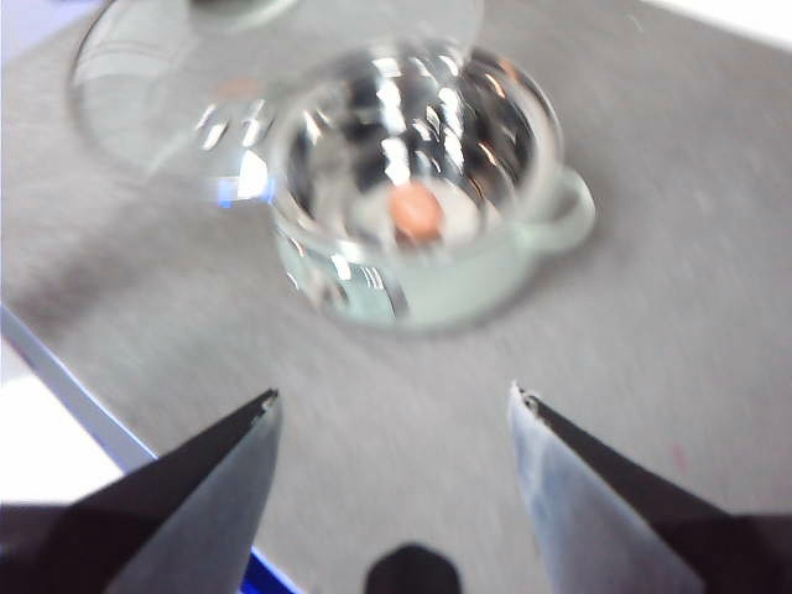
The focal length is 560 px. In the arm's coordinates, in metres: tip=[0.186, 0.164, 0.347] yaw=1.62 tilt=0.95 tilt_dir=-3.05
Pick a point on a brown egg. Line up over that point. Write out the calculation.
Brown egg: pixel (416, 213)
Going straight down, the gripper lands at: (427, 588)
Offset right in the image ~ -0.004 m
Offset up in the image ~ 0.283 m
Image right, in the arm's axes = (cos(yaw), sin(yaw)) = (cos(1.62), sin(1.62)) = (-0.049, 0.999)
Image up, in the arm's axes = (-sin(yaw), cos(yaw)) = (-0.999, -0.049)
Move = offset right * image right + offset up * image up = -0.004 * (-0.049, 0.999) + 0.283 * (-0.999, -0.049) = (-0.283, -0.018) m
New position = tip + move = (0.186, 0.164) + (-0.283, -0.018) = (-0.097, 0.146) m
Distance to move = sqrt((-0.283)**2 + (-0.018)**2) = 0.284 m
Lined up to begin with (within 0.02 m)? 0.284 >= 0.02, so no
